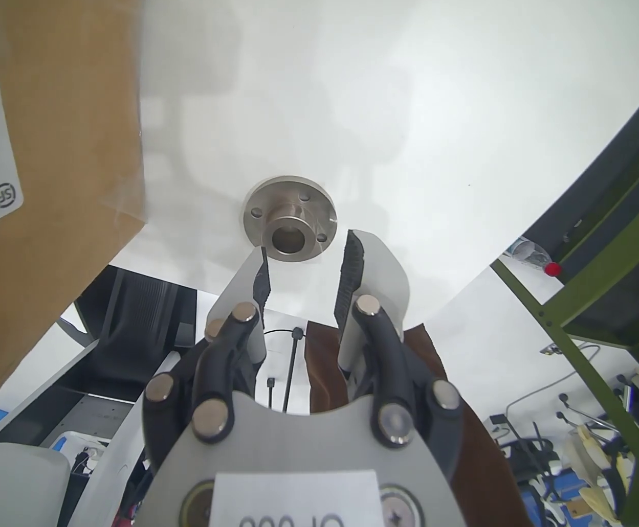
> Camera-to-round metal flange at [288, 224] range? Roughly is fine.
Around 5 in
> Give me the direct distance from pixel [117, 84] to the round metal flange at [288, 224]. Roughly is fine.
Around 4 in
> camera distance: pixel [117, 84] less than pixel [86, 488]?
Yes
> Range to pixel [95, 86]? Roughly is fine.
Around 3 in
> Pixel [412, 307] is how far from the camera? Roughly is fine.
Around 8 in
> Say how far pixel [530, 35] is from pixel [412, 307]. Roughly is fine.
Around 7 in
